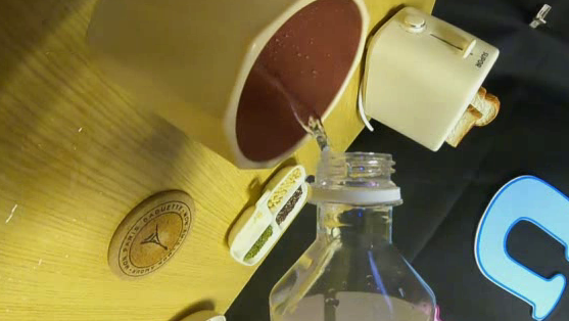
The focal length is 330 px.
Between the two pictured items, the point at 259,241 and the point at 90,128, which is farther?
the point at 259,241

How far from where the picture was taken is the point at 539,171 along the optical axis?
0.62 meters

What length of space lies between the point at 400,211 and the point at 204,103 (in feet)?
2.02

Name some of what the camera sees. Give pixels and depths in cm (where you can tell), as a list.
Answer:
- cream cup (226, 64): 8.5 cm
- cream toaster (425, 78): 38.1 cm
- yellow wooden table (1, 162)
- small white rectangular tray (270, 214): 41.6 cm
- clear plastic bottle (351, 315)
- round wooden coaster (151, 234): 24.3 cm

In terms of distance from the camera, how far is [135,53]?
0.11 metres

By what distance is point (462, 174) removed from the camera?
64.6cm

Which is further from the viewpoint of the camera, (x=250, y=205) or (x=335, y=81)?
(x=250, y=205)

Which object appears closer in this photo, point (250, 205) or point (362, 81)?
point (250, 205)

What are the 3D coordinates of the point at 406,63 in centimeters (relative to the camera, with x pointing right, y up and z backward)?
(14.4, 14.3, -38.5)

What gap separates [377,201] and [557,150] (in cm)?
83.3

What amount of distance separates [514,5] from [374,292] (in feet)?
3.50

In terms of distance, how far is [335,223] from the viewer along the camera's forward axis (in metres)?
0.10

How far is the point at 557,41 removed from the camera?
27.37 inches

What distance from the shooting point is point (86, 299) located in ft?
0.67

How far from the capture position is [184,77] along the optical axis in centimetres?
9.5

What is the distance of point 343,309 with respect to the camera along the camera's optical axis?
0.09m

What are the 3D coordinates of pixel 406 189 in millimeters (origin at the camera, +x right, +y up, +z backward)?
(248, -66, -652)

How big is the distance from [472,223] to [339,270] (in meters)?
0.64
